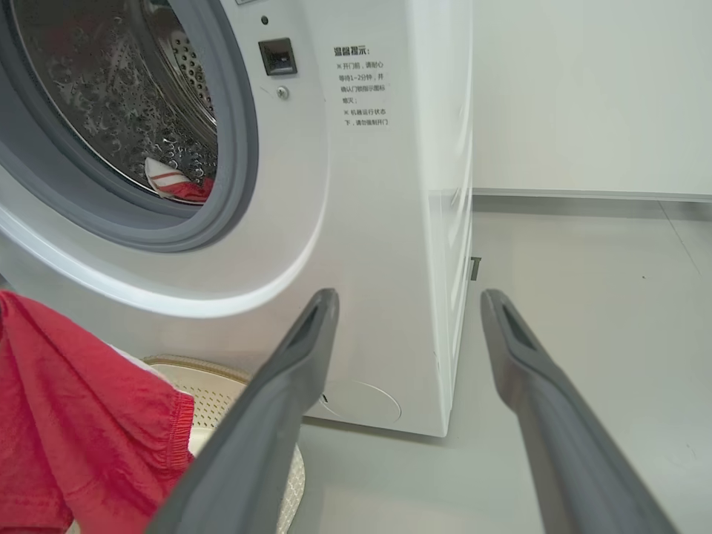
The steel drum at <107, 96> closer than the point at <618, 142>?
Yes.
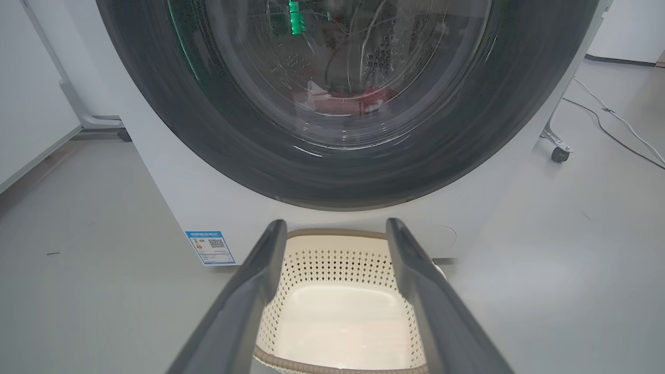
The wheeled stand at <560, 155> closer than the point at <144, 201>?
No.
